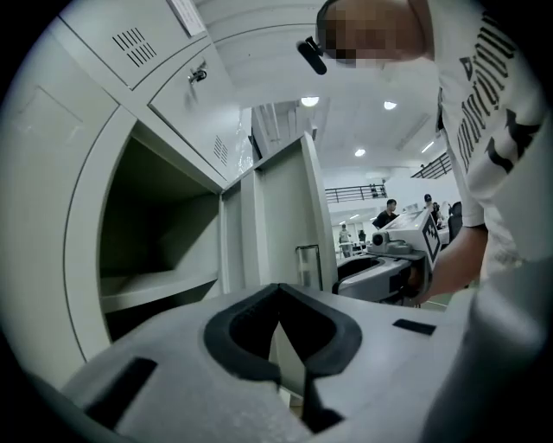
Does the point at (365, 173) appear closer to the camera than the point at (193, 140) in this picture?
Nope.
Let me check the distance from the point at (193, 140) to the point at (227, 163). Give it in centimetres.
Approx. 14.7 cm.
How much further from the lens than the point at (251, 297) is the point at (179, 191)? Give it in centimetres.
Approx. 22.8 cm.
How far does the point at (227, 163) lie from the point of view of this shot? Give it in centimetres.
Approx. 34.4 cm.
How far is the point at (326, 113) from me, looking through this camera? Give it in centimetres.
Approx. 366.3 cm.
What's the camera's distance to the point at (268, 133)? Give it in centimetres.
Approx. 412.7 cm.
Give me the direct distance from the point at (268, 133) to the point at (251, 297). Give it in centimetres.
Approx. 509.5 cm.
